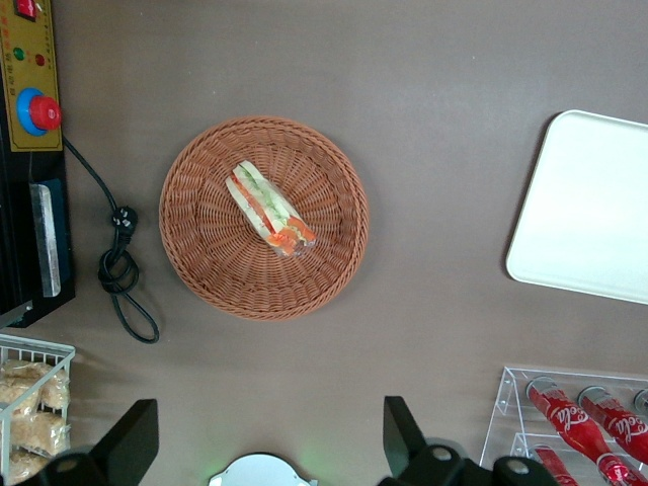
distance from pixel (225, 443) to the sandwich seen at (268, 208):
18.7 inches.
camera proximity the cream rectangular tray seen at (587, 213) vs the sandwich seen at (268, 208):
The sandwich.
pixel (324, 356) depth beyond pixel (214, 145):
5.1 inches.
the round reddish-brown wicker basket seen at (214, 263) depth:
23.7 inches.
